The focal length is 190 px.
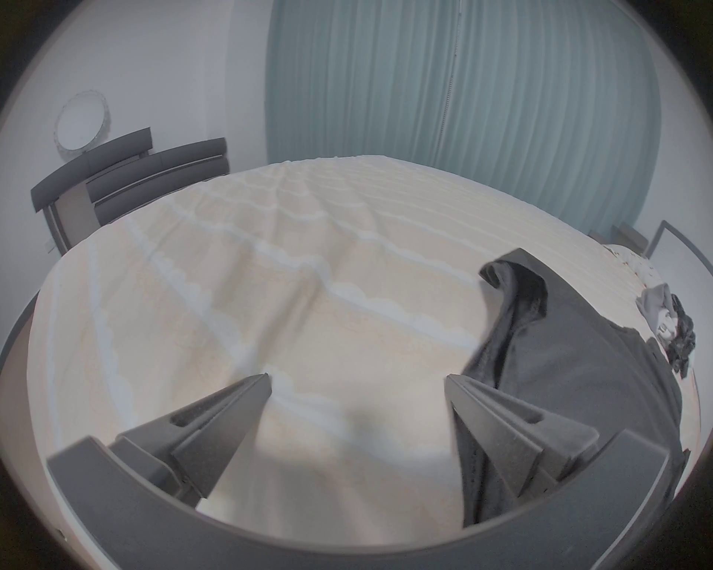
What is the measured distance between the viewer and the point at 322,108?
123.8 cm

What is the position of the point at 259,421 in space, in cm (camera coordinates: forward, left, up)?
(6.9, 4.3, -6.1)

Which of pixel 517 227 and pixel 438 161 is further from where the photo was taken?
pixel 438 161

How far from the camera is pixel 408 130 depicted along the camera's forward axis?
110.7cm

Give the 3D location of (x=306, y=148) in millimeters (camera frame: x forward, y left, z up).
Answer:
(1538, 457, 1270)

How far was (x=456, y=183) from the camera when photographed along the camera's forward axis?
622mm

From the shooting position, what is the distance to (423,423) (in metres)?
0.073

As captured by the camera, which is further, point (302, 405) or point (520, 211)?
point (520, 211)

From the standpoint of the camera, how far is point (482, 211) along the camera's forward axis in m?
0.364

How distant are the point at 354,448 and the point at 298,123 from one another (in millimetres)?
2114

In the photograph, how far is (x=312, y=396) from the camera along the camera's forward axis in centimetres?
7.9

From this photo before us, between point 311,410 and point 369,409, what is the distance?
2.6 centimetres

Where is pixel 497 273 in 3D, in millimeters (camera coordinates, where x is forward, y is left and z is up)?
(139, -120, 10)

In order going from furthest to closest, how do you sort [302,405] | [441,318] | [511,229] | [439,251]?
[511,229]
[439,251]
[441,318]
[302,405]

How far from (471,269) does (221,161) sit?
209.7 cm

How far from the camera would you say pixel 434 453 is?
0.207 feet

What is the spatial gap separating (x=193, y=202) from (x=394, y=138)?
1.436 meters

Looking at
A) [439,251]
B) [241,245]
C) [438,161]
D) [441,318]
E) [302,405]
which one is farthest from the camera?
[438,161]

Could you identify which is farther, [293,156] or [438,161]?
[293,156]

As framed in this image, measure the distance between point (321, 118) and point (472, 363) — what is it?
1921 mm

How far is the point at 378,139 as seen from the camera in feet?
4.061

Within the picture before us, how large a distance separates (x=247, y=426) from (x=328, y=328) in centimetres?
6.4

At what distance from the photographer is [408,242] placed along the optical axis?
0.197 metres
